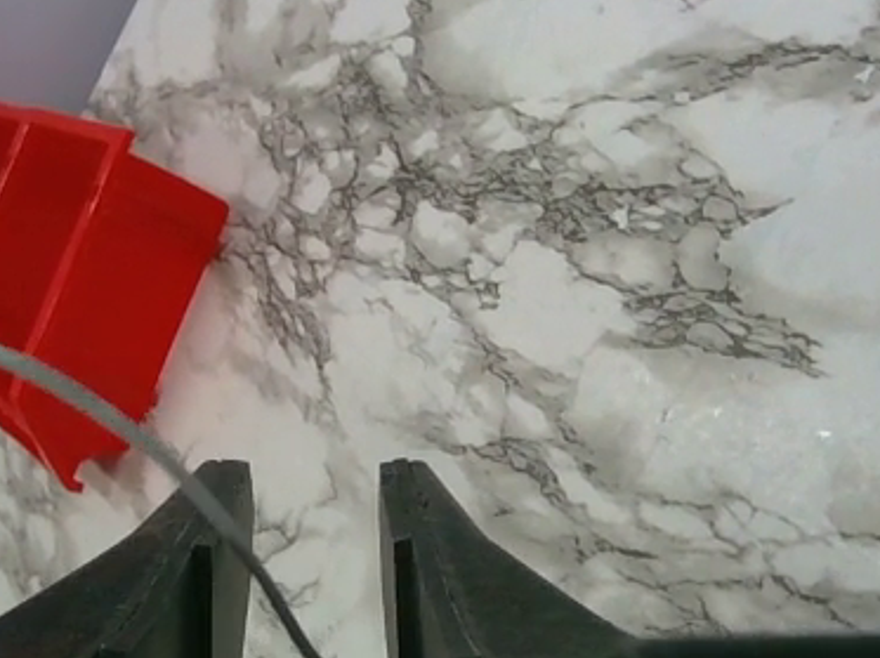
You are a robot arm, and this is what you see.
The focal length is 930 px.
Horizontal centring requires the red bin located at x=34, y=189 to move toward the right.
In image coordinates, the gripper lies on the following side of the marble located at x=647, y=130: left.
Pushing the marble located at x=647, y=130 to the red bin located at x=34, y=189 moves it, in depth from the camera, farther
